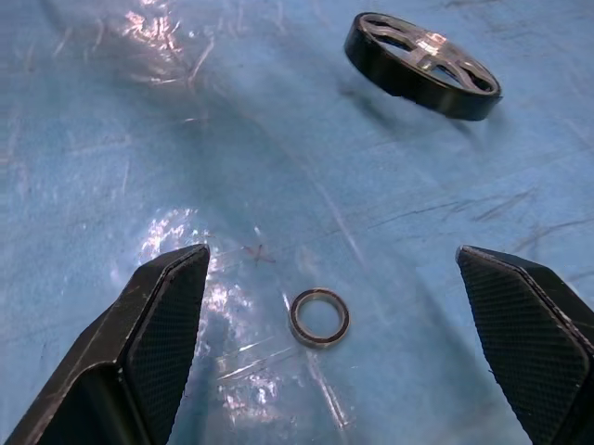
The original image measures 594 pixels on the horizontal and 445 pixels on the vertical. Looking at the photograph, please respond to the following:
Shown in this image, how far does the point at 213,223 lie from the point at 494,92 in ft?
0.485

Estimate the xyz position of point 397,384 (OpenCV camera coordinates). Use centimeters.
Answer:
(3.3, 5.1, 11.4)

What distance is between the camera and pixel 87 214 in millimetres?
142

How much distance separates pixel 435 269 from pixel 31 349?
13.9cm

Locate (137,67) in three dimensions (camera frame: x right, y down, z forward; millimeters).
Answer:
(-87, -88, 204)

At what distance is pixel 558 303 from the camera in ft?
0.224

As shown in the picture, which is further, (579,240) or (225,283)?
(579,240)

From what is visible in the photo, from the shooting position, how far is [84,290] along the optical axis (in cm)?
12.3

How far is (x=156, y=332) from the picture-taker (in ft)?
0.221

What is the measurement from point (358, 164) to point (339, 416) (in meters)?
0.106

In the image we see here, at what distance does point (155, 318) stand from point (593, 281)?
161 mm

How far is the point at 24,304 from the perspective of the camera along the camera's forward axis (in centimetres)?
11.9

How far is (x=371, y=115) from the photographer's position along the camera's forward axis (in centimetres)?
19.1

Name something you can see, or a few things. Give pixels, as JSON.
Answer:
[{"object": "little metal ring", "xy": [319, 317]}]

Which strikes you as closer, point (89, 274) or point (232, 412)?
point (232, 412)

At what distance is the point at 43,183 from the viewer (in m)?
0.149

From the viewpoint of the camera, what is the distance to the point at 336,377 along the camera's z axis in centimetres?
11.4

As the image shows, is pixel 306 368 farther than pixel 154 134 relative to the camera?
No
